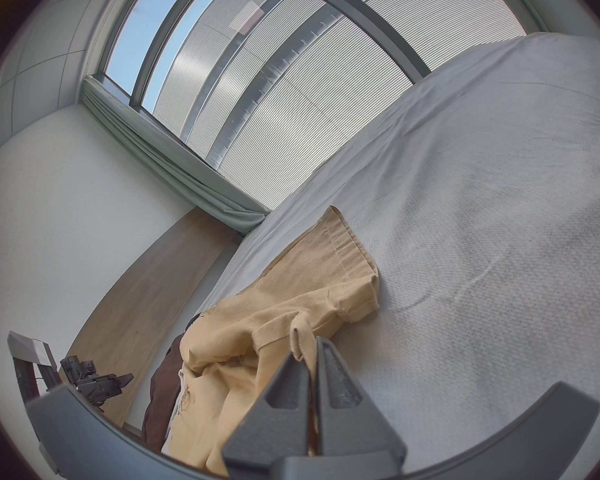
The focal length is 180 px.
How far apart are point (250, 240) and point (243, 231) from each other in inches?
12.63

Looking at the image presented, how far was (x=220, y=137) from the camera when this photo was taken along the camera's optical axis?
3.616ft

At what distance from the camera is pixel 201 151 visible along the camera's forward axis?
117.5 centimetres

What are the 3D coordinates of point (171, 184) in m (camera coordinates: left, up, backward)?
(0.953, 0.415, -1.143)

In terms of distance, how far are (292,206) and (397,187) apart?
532 mm

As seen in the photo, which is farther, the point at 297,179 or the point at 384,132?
the point at 297,179

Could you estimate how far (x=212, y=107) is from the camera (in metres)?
0.992

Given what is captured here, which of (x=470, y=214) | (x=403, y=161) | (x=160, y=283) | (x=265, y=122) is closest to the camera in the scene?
(x=470, y=214)

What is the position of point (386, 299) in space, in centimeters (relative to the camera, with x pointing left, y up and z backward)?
(-5.8, -4.0, -10.9)

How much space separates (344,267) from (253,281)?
0.911ft

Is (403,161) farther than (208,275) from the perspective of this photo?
No

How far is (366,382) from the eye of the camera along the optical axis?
8.0 centimetres

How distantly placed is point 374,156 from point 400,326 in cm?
34.1

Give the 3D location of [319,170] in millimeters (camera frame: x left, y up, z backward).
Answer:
(-95, 354, -880)

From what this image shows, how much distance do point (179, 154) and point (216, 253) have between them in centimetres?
75.5

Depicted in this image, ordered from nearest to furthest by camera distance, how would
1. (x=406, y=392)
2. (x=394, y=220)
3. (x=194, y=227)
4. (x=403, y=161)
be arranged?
(x=406, y=392) < (x=394, y=220) < (x=403, y=161) < (x=194, y=227)

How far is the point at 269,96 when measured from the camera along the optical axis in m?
0.909

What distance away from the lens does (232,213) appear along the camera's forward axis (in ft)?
4.081

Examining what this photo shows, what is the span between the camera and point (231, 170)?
1213 mm

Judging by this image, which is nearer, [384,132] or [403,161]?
[403,161]

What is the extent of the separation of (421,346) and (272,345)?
0.088m

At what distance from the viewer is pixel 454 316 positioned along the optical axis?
6.7 centimetres

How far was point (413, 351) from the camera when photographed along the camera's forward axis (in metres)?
0.072
